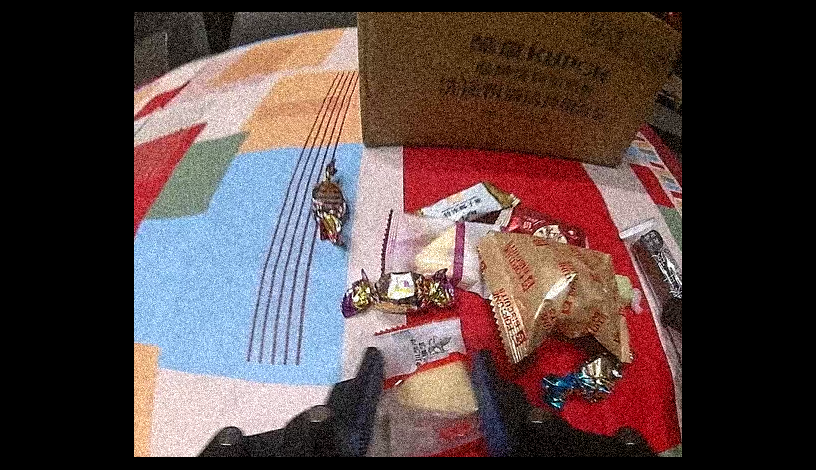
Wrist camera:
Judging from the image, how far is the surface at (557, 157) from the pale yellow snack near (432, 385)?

Roughly 215 mm.

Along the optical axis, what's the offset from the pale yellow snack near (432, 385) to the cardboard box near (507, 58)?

The cardboard box near (507, 58) is 53 mm farther back.

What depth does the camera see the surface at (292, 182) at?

That's 205 mm.

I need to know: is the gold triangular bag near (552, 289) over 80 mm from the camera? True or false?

true

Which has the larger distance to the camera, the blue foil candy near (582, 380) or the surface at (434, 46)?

That would be the surface at (434, 46).

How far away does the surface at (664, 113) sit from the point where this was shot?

Estimated at 1595 mm.

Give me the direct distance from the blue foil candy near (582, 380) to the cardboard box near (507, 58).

approx 190 mm

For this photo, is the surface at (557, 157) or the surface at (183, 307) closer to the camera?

Looks like the surface at (183, 307).

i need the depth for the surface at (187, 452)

About 92 mm from the camera.

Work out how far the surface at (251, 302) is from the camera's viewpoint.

It's roughly 147 mm from the lens.

